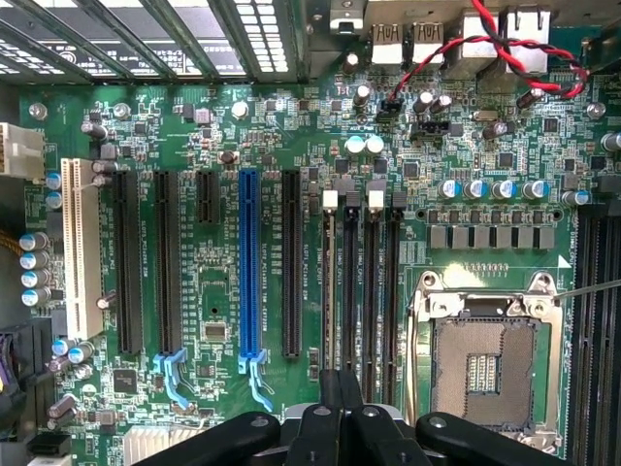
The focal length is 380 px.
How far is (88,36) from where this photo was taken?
5.79 inches

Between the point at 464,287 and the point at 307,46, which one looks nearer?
the point at 307,46

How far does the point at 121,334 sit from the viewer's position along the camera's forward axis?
18.8cm

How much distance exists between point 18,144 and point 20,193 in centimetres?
3.0

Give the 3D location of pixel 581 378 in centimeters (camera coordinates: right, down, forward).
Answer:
(13.7, 7.1, 19.1)

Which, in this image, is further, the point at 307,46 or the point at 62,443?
the point at 62,443

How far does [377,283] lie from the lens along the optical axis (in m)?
0.190

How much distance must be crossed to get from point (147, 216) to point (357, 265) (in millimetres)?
109

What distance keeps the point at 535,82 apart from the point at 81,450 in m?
0.256

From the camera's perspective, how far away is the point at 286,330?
7.37 inches

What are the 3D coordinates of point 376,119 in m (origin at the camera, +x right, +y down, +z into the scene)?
(0.033, -0.057, 0.185)

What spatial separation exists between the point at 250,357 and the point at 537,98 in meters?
0.180

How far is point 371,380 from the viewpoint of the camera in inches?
7.60

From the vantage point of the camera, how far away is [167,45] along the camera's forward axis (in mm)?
168

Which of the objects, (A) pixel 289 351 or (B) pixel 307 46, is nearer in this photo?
(B) pixel 307 46

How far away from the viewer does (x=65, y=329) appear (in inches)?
7.61

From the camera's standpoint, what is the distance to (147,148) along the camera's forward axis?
190 millimetres

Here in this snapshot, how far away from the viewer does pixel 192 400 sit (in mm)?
198

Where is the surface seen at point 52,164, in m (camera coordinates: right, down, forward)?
(-0.130, -0.037, 0.191)

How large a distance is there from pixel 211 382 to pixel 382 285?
101 mm
